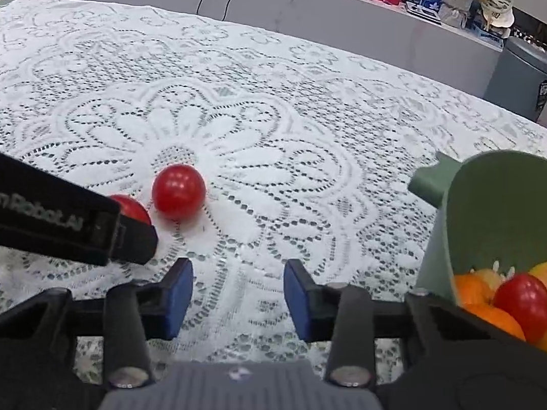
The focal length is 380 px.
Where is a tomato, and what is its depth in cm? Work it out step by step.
Location: (179, 191)
Opposite edges: (178, 164), (178, 220)
Apparent size = 220 - 164 = 56 px
Physical size: about 3.1 cm
Depth = focal length * physical size / apparent size = 380 * 3.1 / 56 = 21.0 cm
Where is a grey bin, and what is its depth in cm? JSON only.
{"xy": [523, 77], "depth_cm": 103.7}
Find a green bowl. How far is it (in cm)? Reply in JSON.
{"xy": [518, 210], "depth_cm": 17.8}
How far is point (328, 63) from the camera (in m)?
0.43
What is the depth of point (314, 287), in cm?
10.6
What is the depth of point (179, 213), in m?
0.20
